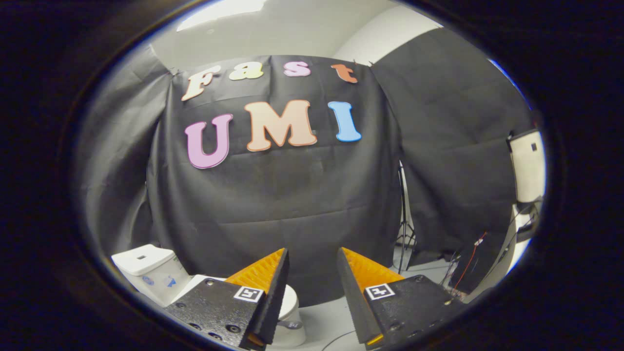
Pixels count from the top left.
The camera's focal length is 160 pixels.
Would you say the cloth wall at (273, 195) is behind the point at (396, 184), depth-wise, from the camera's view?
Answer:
nope
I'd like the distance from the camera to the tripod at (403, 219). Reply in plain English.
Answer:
Its depth is about 109.0 centimeters.
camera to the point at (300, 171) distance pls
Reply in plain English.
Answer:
Somewhere near 76.1 centimeters.
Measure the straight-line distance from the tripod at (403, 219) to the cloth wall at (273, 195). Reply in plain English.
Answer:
roughly 103.0 centimeters
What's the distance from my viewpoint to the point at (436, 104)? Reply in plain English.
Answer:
77.9 centimeters, roughly.
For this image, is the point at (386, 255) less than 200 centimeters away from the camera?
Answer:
yep
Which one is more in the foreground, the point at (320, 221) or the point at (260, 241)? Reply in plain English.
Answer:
It's the point at (260, 241).
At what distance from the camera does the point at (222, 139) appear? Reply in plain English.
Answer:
I'd estimate 69.6 centimeters.
